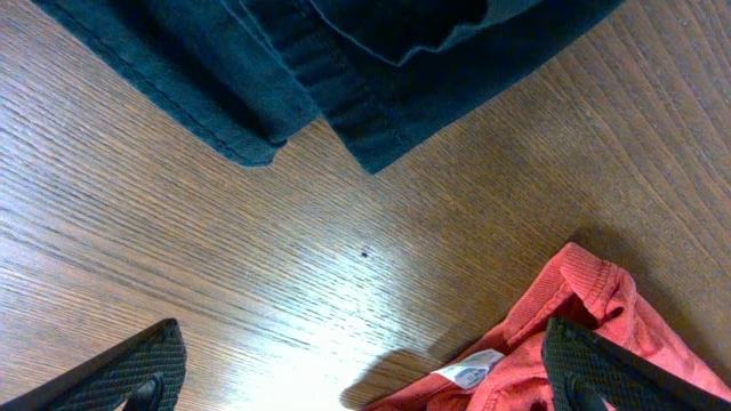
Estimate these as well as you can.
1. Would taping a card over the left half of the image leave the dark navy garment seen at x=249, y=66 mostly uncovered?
no
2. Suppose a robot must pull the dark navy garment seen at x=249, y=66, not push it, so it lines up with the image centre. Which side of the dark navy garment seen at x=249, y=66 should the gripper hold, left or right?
right
